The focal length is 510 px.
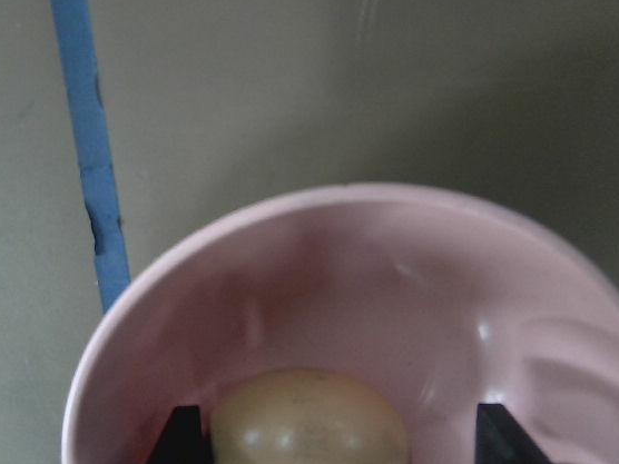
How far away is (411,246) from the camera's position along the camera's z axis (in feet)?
0.44

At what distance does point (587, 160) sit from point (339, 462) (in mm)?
112

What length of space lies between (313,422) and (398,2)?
11.6 centimetres

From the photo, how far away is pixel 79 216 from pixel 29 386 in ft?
0.21

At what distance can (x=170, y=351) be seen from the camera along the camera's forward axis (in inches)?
5.42

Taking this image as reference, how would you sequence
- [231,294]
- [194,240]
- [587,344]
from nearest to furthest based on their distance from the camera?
[194,240] < [587,344] < [231,294]

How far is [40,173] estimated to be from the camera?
0.15 meters

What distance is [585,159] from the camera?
0.15 meters

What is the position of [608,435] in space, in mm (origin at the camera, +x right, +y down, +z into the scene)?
(72, 49, 126)

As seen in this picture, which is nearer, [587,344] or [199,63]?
[587,344]

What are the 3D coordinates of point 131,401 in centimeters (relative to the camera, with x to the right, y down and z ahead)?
(-4.5, 4.3, 12.9)

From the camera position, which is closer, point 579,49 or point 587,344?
point 587,344

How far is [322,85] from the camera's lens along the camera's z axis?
14.6cm

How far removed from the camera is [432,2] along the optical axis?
0.14m

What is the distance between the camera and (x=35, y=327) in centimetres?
16.4

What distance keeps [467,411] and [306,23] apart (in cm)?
12.5

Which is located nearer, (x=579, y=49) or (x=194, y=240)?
(x=194, y=240)

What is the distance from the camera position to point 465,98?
5.85 inches

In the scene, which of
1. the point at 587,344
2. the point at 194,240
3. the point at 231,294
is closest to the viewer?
the point at 194,240

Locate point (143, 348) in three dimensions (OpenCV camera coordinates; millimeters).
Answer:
(-41, 29, 125)

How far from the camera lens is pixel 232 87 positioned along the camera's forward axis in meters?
0.15

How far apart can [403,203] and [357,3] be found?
0.07 metres

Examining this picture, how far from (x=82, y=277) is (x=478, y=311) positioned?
0.12 metres
